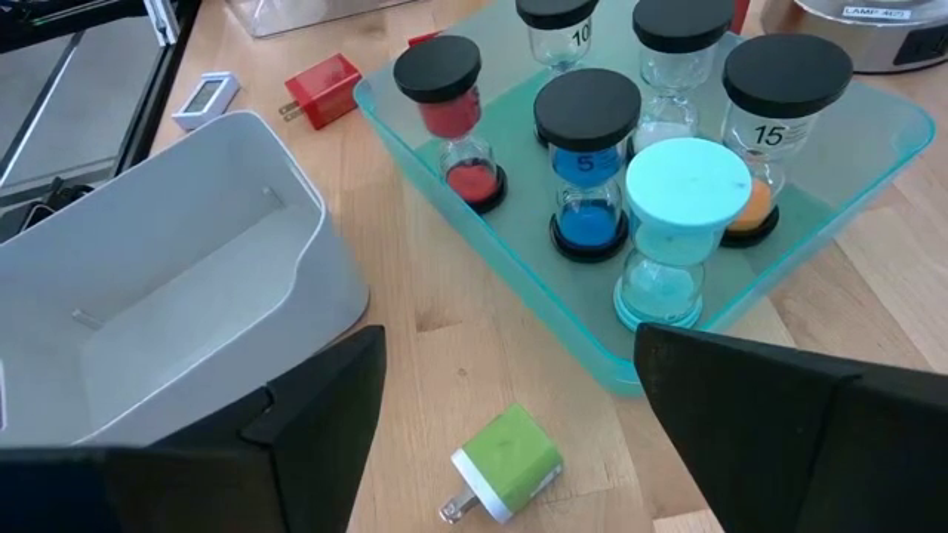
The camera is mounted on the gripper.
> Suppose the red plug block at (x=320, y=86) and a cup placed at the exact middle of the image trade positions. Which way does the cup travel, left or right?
Left
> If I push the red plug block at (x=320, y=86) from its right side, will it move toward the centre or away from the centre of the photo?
Away from the centre
